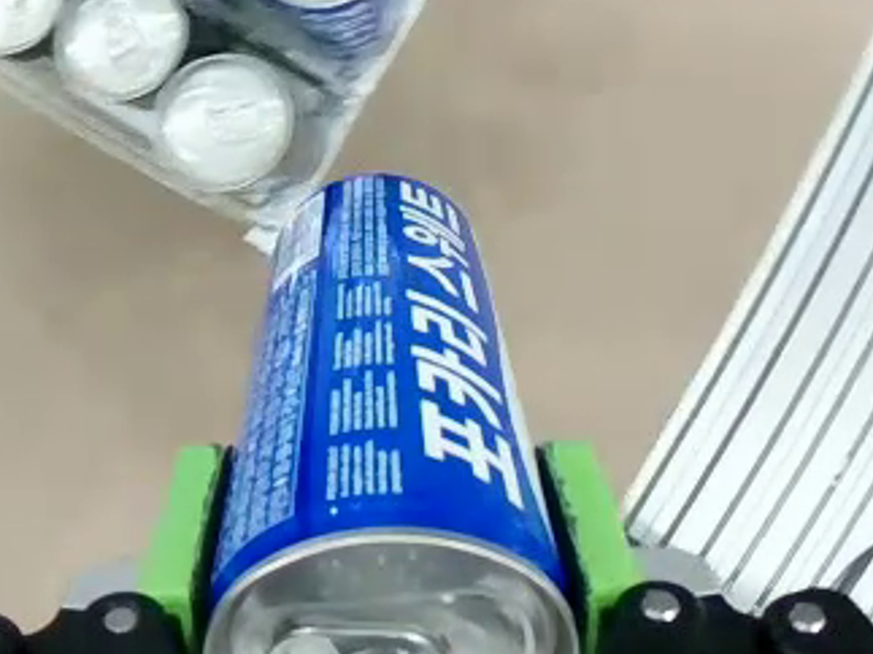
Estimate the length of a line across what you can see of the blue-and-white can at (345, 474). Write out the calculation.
Physical size: about 4.2 cm
Opposite edges: (231, 474), (536, 474)
Size in pixels = 536 - 231 = 305 px
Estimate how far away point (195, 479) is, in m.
0.134
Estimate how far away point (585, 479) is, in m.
0.133
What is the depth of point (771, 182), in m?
0.480
